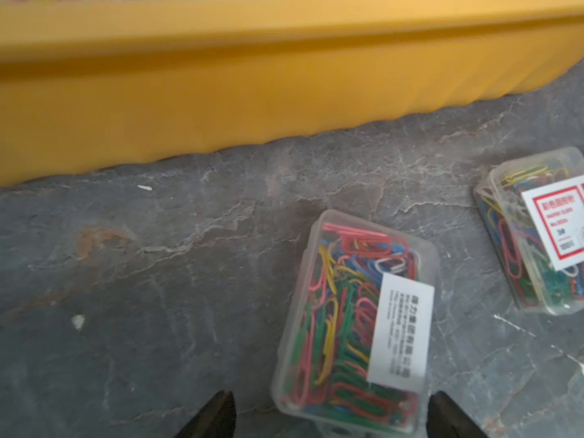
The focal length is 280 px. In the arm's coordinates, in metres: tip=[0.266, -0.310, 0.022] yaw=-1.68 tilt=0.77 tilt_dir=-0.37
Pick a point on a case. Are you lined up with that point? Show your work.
Case: at (349, 323)
Where the gripper would land, going straight down: (332, 399)
Error right in the picture ≈ 0.004 m
Error up in the picture ≈ 0.024 m
Picture right, in the arm's axes = (cos(yaw), sin(yaw)) = (cos(-1.68), sin(-1.68)) = (-0.109, -0.994)
Picture up, in the arm's axes = (-sin(yaw), cos(yaw)) = (0.994, -0.109)
Move = error right × picture right + error up × picture up = 0.004 × (-0.109, -0.994) + 0.024 × (0.994, -0.109) = (0.023, -0.007) m
Goal = tip + move = (0.266, -0.310) + (0.023, -0.007) = (0.289, -0.317) m
Length of the move = √(0.023² + (-0.007)²) = 0.024 m
Lined up (within 0.02 m)? 0.024 ≥ 0.02, so no
